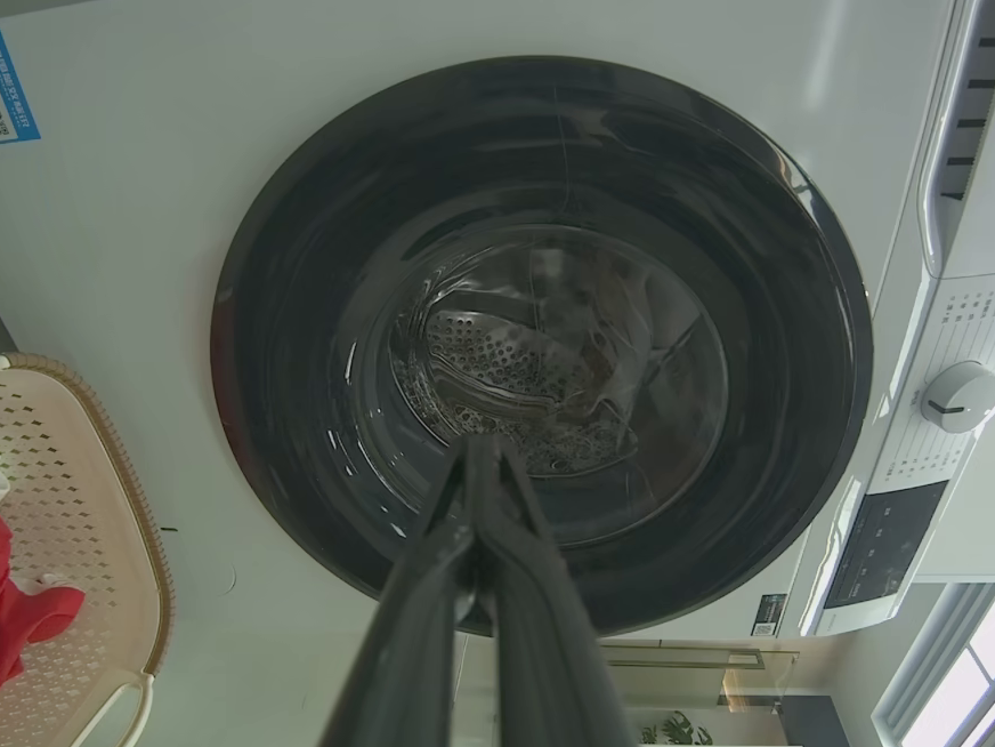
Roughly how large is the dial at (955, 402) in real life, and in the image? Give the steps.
True span ≈ 5.3 cm
Edge pixels: (939, 427), (982, 365)
Span in the image = √((982 - 939)² + (427 - 365)²) = 75 px
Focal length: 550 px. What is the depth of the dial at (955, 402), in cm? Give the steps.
Distance = focal length · true span / span in the image = 550 · 5.3 / 75 = 38.9 cm
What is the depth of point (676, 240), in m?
0.360
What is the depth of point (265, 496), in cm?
46.2
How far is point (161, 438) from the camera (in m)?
0.491
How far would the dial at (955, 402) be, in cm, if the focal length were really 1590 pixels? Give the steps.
Distance = focal length · true span / span in the image = 1590 · 5.3 / 75 = 112.4 cm
